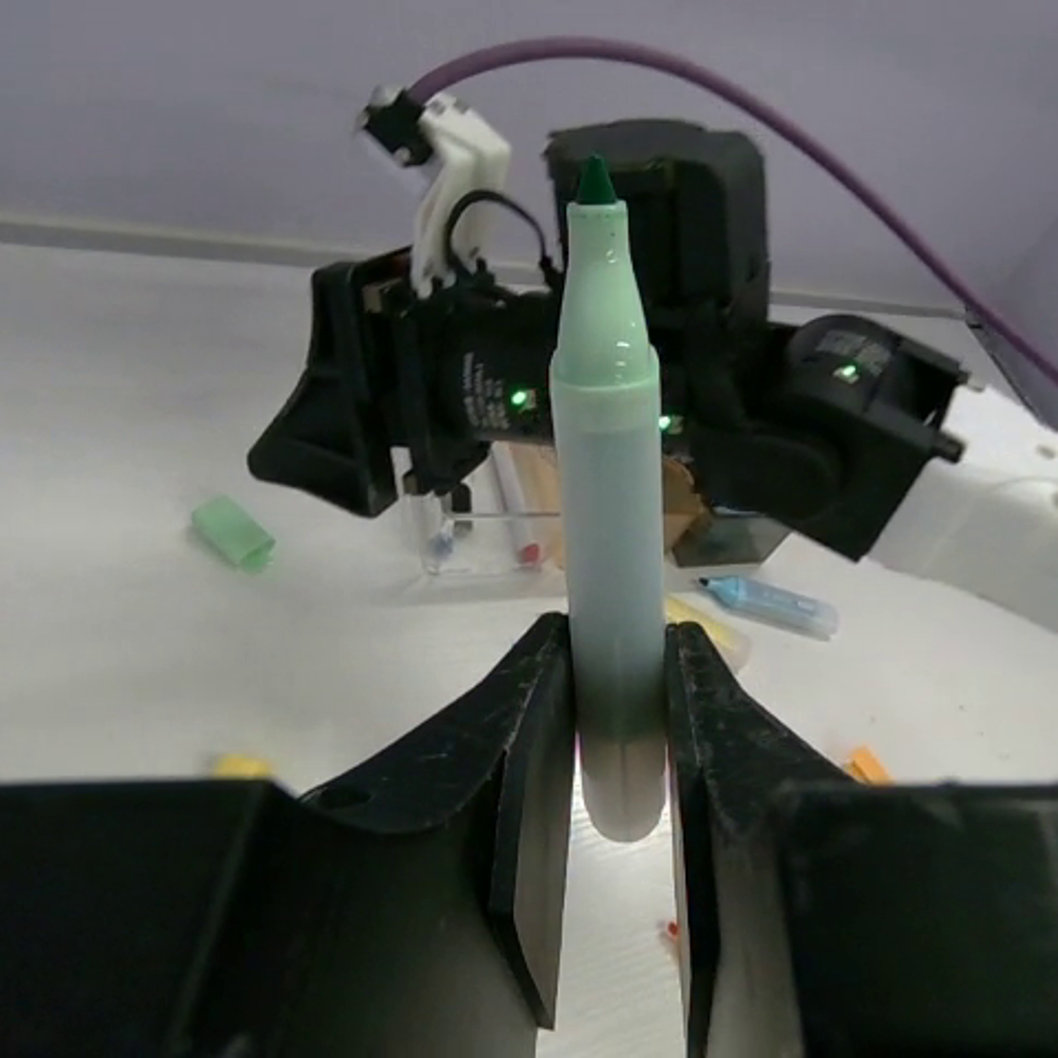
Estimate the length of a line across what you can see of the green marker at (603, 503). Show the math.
Actual size ~ 1.4 cm
Edges: (564, 506), (663, 499)
Size in the image = sqrt((663 - 564)**2 + (506 - 499)**2) = 99 px
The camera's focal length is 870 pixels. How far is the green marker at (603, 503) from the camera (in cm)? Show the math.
Depth = focal length * actual size / size in the image = 870 * 1.4 / 99 = 12.3 cm
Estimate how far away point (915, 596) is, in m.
0.660
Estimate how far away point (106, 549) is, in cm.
43.7
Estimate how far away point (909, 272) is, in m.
0.922
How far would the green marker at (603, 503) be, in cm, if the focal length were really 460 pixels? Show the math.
Depth = focal length * actual size / size in the image = 460 * 1.4 / 99 = 6.5 cm
